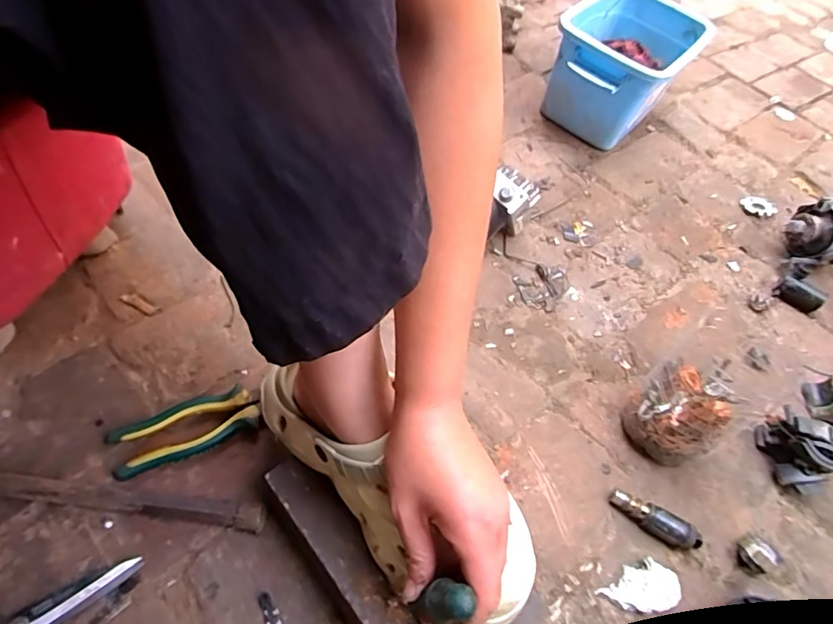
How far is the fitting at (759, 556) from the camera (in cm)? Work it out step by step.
Endpoints: (737, 559), (782, 559)
Real size ~ 4.3 cm
Apparent size = 782 - 737 = 45 px
Focal length ~ 510 px
Depth = focal length * real size / apparent size = 510 * 4.3 / 45 = 48.7 cm
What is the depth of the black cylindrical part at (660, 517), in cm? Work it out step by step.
Endpoints: (608, 494), (700, 546)
Real size ~ 10.4 cm
Apparent size = sqrt((700 - 608)**2 + (546 - 494)**2) = 106 px
Depth = focal length * real size / apparent size = 510 * 10.4 / 106 = 50.0 cm
